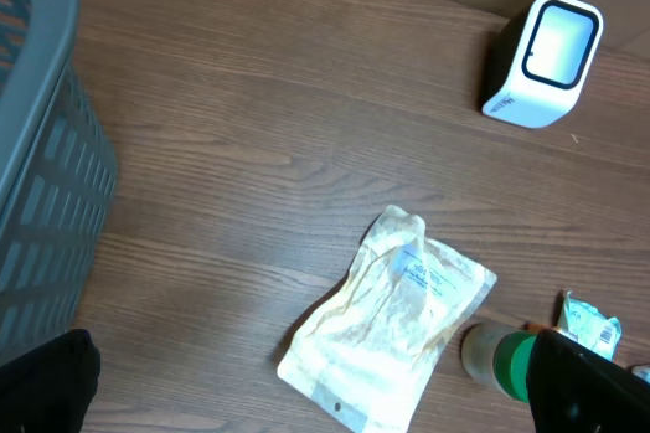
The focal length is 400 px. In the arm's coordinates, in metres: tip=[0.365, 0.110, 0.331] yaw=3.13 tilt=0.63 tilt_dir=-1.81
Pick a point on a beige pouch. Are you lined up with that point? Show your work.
Beige pouch: pixel (369, 344)
Spot straight below the gripper: (238, 292)
Offset right in the image ≈ 0.134 m
Offset up in the image ≈ -0.049 m
Image right, in the arm's axes = (cos(yaw), sin(yaw)) = (cos(3.13), sin(3.13)) = (-1.000, 0.012)
Image up, in the arm's axes = (-sin(yaw), cos(yaw)) = (-0.012, -1.000)
Move = offset right × image right + offset up × image up = 0.134 × (-1.000, 0.012) + (-0.049) × (-0.012, -1.000) = (-0.133, 0.051) m
Goal = tip + move = (0.365, 0.110) + (-0.133, 0.051) = (0.232, 0.161) m
Distance to move = √((-0.133)² + 0.051²) = 0.142 m
Lined up (within 0.02 m)? 0.142 ≥ 0.02, so no
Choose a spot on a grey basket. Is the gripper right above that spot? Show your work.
Grey basket: pixel (8, 160)
Spot straight below the gripper: (238, 292)
Offset right in the image ≈ -0.102 m
Offset up in the image ≈ 0.061 m
Image right, in the arm's axes = (cos(yaw), sin(yaw)) = (cos(3.13), sin(3.13)) = (-1.000, 0.012)
Image up, in the arm's axes = (-sin(yaw), cos(yaw)) = (-0.012, -1.000)
Move = offset right × image right + offset up × image up = -0.102 × (-1.000, 0.012) + 0.061 × (-0.012, -1.000) = (0.101, -0.062) m
Goal = tip + move = (0.365, 0.110) + (0.101, -0.062) = (0.466, 0.048) m
Distance to move = √(0.101² + (-0.062)²) = 0.119 m
Lined up (within 0.02 m)? 0.119 ≥ 0.02, so no
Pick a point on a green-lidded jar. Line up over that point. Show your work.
Green-lidded jar: pixel (489, 345)
Spot straight below the gripper: (238, 292)
Offset right in the image ≈ 0.250 m
Offset up in the image ≈ -0.048 m
Image right, in the arm's axes = (cos(yaw), sin(yaw)) = (cos(3.13), sin(3.13)) = (-1.000, 0.012)
Image up, in the arm's axes = (-sin(yaw), cos(yaw)) = (-0.012, -1.000)
Move = offset right × image right + offset up × image up = 0.250 × (-1.000, 0.012) + (-0.048) × (-0.012, -1.000) = (-0.249, 0.051) m
Goal = tip + move = (0.365, 0.110) + (-0.249, 0.051) = (0.116, 0.161) m
Distance to move = √((-0.249)² + 0.051²) = 0.254 m
Lined up already (within 0.02 m)? 0.254 ≥ 0.02, so no
